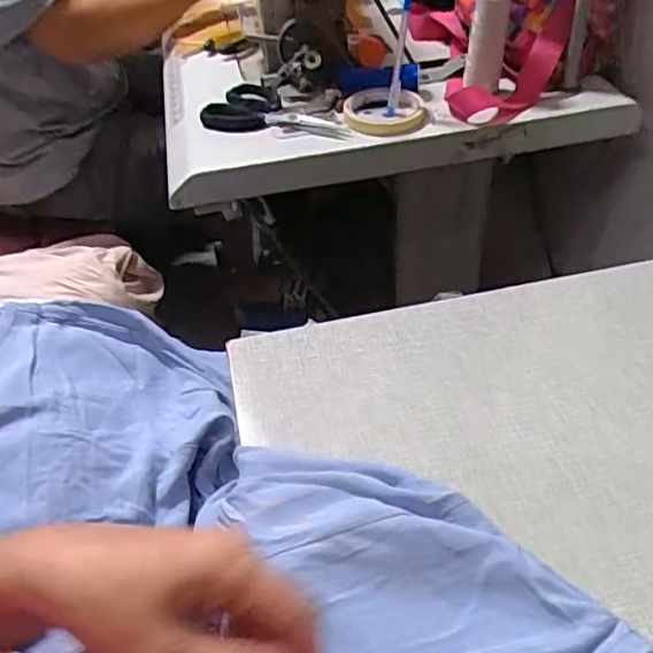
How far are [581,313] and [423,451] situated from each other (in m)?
0.17

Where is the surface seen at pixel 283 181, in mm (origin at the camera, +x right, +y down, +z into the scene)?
(-46, -155, 688)

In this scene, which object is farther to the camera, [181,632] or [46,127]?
[46,127]

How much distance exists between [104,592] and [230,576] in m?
0.05

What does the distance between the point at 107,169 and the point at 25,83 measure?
0.554 ft

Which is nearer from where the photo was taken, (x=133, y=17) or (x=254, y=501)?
(x=254, y=501)

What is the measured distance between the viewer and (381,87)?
732 mm

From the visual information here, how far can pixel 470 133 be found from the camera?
708mm

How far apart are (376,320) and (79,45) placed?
29.37 inches

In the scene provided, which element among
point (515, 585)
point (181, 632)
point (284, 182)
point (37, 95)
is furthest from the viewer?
point (37, 95)

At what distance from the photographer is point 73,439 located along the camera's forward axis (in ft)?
1.59

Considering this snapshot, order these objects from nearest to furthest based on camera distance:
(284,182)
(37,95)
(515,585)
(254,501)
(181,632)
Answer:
(181,632)
(515,585)
(254,501)
(284,182)
(37,95)

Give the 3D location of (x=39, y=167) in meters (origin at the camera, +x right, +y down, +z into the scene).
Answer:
(-0.449, -0.249, 1.010)

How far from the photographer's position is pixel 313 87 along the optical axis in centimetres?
78.4

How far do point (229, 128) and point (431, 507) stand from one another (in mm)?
520

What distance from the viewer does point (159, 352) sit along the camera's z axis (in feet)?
1.98

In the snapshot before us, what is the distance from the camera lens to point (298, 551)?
33.7 centimetres

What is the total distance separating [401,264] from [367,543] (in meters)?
0.65

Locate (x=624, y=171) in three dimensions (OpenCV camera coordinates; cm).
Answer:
(37.9, -19.7, 81.9)

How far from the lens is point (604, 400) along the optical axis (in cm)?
41.3

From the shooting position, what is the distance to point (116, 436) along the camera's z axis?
0.51m

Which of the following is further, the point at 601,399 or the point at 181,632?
the point at 601,399

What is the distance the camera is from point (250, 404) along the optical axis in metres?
0.43
